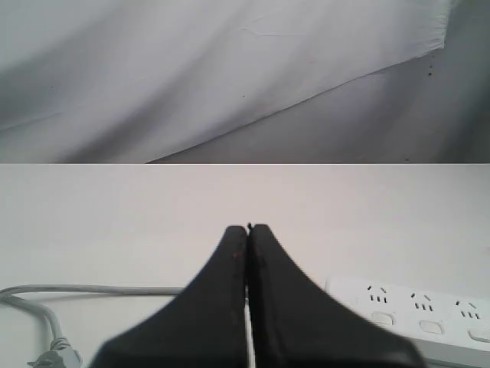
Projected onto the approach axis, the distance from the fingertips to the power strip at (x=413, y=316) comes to 7.1 inches.
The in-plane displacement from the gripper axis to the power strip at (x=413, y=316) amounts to 6.1 inches to the right and 7.1 inches down.
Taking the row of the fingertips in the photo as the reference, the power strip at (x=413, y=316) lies below it.
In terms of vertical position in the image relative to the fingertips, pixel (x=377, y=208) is further up.
